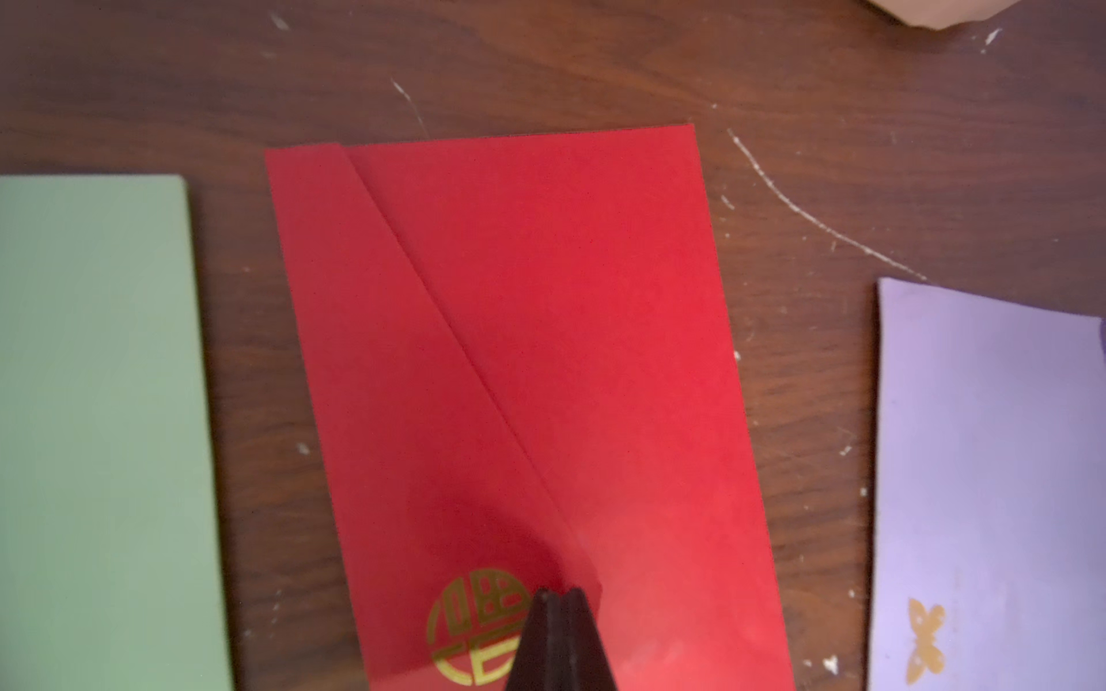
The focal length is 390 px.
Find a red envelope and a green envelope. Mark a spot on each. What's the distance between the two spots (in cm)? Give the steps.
Red envelope: at (569, 329), depth ≈ 9.9 cm
Green envelope: at (101, 419), depth ≈ 7.7 cm
Offset across the image ≈ 9.5 cm
Depth offset = 9.9 - 7.7 = 2.2 cm
Total distance = sqrt(offset across the image^2 + depth offset^2) = sqrt(9.5^2 + 2.2^2) = 9.8 cm
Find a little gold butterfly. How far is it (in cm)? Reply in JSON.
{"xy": [925, 642], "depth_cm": 12.6}
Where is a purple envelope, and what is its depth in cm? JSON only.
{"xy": [987, 478], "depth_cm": 13.5}
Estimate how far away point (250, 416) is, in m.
0.083
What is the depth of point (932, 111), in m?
0.133
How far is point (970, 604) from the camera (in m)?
0.132
